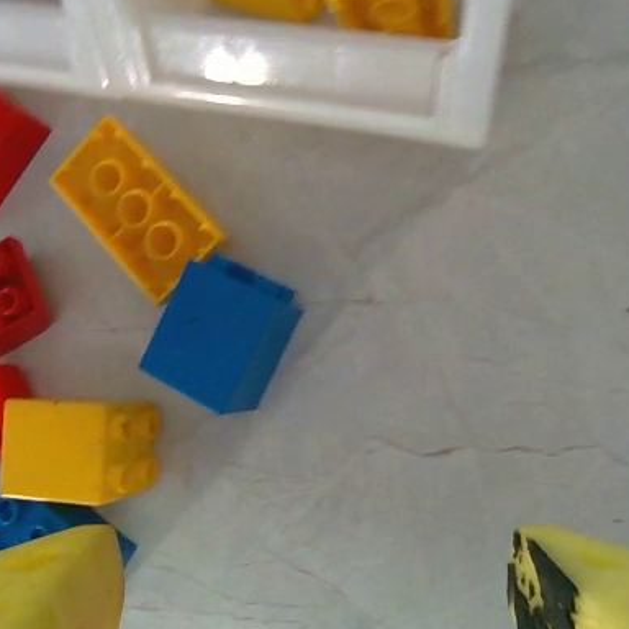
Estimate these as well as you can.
> A box must be placed so both the blue brick at (230, 318) and the yellow lego at (131, 203) are to its left in the image. Which one should it sit just beside, the blue brick at (230, 318) or the yellow lego at (131, 203)?
The blue brick.
> Counting the yellow lego at (131, 203) and the blue brick at (230, 318), how many lie further right in the image than the blue brick at (230, 318): none or one?
None.
> Which is nearer to bumping into the top border of the picture: the yellow brick at (69, 452) or the yellow lego at (131, 203)?
The yellow lego.
